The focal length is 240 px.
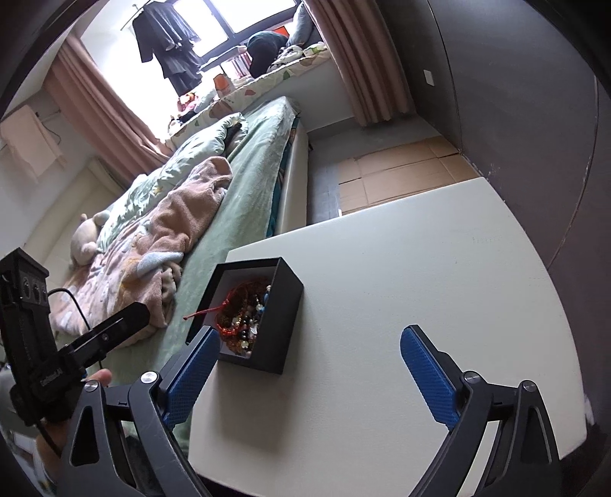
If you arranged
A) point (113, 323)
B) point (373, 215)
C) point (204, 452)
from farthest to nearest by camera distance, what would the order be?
1. point (373, 215)
2. point (204, 452)
3. point (113, 323)

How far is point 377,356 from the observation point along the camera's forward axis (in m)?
0.204

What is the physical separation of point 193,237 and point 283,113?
2.990 feet

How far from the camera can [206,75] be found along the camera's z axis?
161.9cm

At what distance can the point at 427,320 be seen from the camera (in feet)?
0.659

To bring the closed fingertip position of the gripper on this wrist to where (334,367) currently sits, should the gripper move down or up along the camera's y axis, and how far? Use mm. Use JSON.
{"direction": "down", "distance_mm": 66}

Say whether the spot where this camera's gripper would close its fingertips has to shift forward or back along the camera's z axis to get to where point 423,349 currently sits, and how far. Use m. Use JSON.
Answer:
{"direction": "back", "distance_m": 0.044}

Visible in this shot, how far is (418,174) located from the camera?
96.8 centimetres

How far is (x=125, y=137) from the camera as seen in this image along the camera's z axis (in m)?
1.310

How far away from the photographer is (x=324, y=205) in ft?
3.672

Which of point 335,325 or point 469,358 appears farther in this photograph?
point 335,325

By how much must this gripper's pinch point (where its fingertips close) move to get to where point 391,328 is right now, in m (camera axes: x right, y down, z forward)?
(0.080, 0.027, 0.085)

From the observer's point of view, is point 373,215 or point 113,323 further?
point 373,215

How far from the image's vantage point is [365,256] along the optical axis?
0.912 ft

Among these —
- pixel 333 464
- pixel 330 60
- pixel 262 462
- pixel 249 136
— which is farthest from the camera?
pixel 330 60

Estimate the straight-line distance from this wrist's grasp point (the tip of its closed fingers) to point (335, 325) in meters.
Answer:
0.121

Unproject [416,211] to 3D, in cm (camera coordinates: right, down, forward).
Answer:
(14.0, -6.8, 28.1)

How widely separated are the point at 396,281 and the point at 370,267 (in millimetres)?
38

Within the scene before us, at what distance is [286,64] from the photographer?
4.008 ft

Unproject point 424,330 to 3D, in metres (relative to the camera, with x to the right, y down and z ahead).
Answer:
(0.109, 0.063, 0.197)

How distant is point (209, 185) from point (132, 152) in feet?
5.724

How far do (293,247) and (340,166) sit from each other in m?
1.098

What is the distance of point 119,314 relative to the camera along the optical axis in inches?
4.47

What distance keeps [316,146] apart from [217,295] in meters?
1.563

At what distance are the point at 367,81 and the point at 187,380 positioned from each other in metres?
1.634

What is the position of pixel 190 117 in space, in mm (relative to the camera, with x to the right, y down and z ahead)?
(-1133, -1388, 1719)
